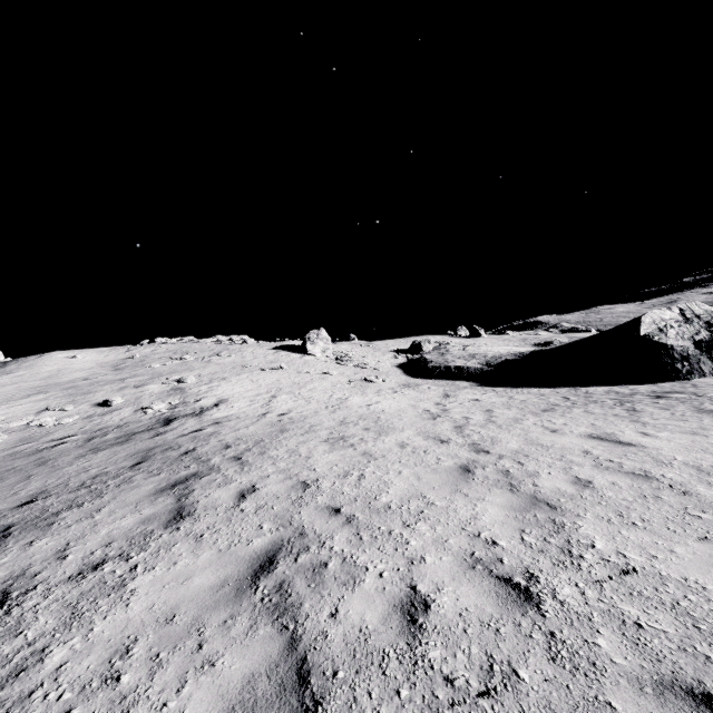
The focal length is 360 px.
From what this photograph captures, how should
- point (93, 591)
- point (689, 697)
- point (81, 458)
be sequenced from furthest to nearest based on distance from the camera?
1. point (81, 458)
2. point (93, 591)
3. point (689, 697)

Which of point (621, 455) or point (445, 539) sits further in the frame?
point (621, 455)

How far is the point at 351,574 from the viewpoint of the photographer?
13.1 ft

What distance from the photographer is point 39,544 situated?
5488 mm

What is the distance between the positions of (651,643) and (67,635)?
207 inches

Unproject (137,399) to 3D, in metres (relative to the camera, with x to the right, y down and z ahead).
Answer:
(-12.66, 2.48, 20.61)

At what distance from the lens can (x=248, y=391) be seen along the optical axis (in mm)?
22297

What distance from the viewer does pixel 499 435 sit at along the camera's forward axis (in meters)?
9.50

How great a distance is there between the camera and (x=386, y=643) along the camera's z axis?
3.05 metres

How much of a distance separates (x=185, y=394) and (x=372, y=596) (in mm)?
20711

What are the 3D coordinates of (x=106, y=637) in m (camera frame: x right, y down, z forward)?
(-2.43, 2.74, 3.47)

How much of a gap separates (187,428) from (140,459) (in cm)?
404

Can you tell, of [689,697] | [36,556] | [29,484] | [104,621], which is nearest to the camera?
[689,697]

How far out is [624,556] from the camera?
389 cm

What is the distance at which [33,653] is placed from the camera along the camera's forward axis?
3369 millimetres

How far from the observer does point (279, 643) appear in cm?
318

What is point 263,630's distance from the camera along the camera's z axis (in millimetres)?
3354

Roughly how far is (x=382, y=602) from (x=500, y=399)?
16.4 m

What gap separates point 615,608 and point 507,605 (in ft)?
2.99

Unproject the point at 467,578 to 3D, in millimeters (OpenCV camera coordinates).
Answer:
(1153, 2312, 3709)

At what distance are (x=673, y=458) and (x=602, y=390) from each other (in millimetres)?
17512

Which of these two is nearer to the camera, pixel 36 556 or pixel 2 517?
pixel 36 556

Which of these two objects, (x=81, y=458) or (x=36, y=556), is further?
(x=81, y=458)
